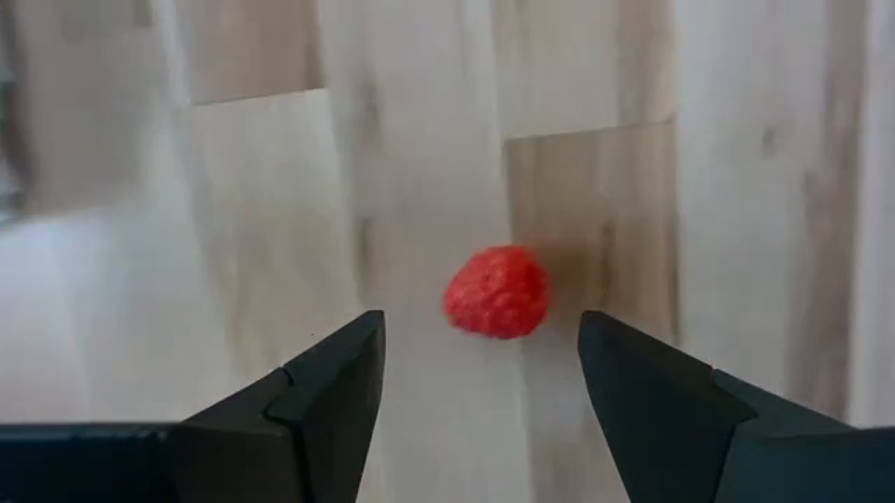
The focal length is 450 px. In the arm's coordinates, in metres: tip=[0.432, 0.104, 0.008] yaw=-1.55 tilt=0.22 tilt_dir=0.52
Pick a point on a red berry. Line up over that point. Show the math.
Red berry: at (495, 292)
Where the gripper would land: (492, 334)
Offset right in the picture ≈ 0.000 m
Offset up in the picture ≈ 0.011 m
Picture right, in the arm's axes = (cos(yaw), sin(yaw)) = (cos(-1.55), sin(-1.55)) = (0.021, -1.000)
Picture up, in the arm's axes = (-sin(yaw), cos(yaw)) = (1.000, 0.021)
Move = offset right · picture right + offset up · picture up = 0.000 · (0.021, -1.000) + 0.011 · (1.000, 0.021) = (0.011, 0.000) m
New position = tip + move = (0.432, 0.104) + (0.011, 0.000) = (0.443, 0.104) m
Distance to move = √(0.011² + 0.000²) = 0.011 m
Lined up before moving (within 0.02 m)? 0.011 < 0.02, so yes
